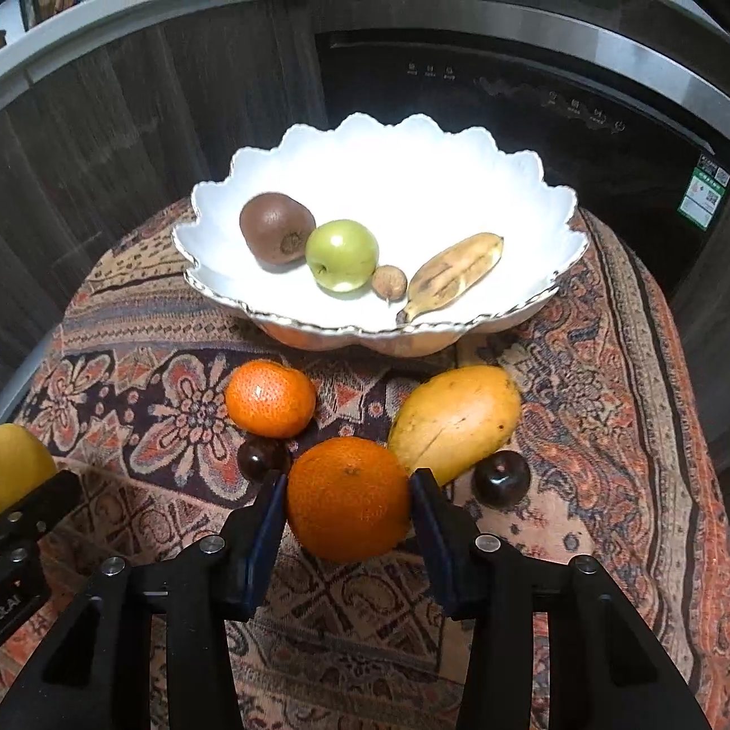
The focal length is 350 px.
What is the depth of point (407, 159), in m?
0.28
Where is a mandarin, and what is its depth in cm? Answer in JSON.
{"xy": [270, 399], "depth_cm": 16.2}
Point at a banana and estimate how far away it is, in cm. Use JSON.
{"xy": [456, 270], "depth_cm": 19.9}
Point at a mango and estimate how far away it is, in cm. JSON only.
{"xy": [456, 421], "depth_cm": 15.1}
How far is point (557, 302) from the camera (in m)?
0.22
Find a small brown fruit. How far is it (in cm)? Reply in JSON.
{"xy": [389, 281], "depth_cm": 20.8}
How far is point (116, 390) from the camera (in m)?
0.22
